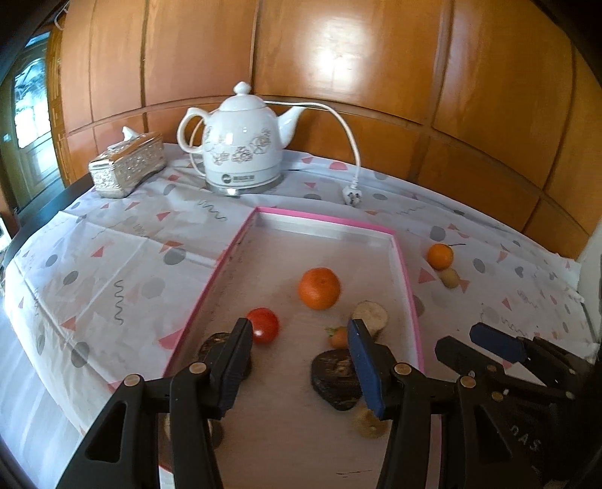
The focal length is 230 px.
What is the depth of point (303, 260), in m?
0.264
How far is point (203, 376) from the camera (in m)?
0.070
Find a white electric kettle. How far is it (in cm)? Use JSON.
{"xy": [245, 138], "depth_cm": 31.4}
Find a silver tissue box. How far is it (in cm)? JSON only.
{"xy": [128, 162], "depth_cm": 34.7}
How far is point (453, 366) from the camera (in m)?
0.112
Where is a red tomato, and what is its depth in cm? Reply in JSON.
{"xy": [264, 321], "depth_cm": 17.9}
